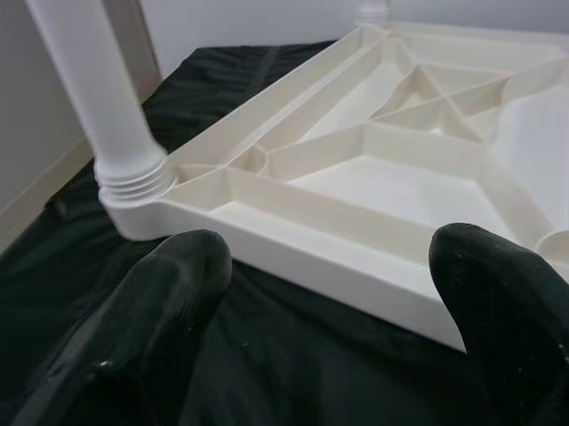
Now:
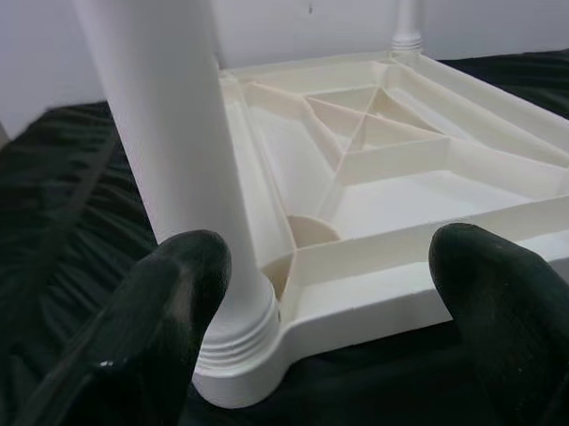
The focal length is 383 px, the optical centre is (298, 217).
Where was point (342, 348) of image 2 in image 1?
hidden
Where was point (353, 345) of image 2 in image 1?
hidden
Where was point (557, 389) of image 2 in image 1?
on the gripper
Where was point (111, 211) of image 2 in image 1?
hidden
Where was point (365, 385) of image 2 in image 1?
hidden
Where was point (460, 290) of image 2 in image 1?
on the gripper
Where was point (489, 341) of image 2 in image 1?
on the gripper
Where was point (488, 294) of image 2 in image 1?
on the gripper
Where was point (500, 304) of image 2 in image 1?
on the gripper
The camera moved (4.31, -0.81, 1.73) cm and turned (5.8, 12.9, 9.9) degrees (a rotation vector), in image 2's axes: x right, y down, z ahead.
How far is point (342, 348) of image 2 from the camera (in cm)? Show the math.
Same point in image 1: hidden, so can't triangulate
Depth ~ 21.4 cm
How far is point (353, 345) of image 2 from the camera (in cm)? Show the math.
Same point in image 1: hidden, so can't triangulate
Depth ~ 21.5 cm
